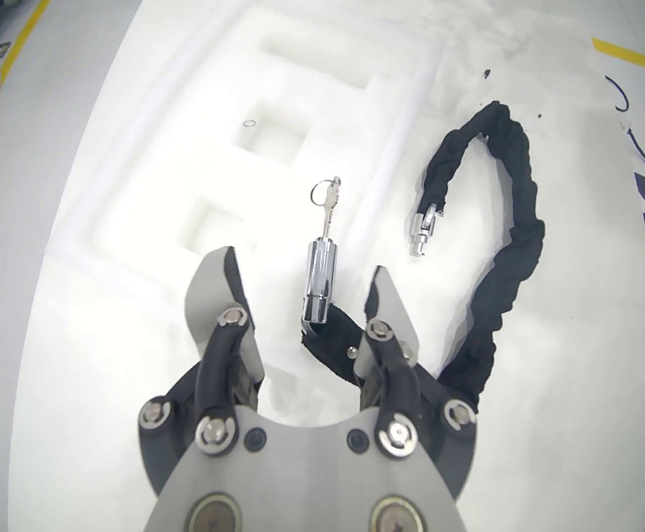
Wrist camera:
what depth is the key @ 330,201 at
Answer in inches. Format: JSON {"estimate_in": 6.9}
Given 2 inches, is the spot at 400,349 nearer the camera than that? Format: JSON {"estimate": false}
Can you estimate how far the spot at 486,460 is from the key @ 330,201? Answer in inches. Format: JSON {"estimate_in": 9.1}
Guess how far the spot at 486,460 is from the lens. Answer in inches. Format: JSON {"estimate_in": 6.7}
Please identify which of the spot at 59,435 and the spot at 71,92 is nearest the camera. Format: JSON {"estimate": "spot at 59,435"}
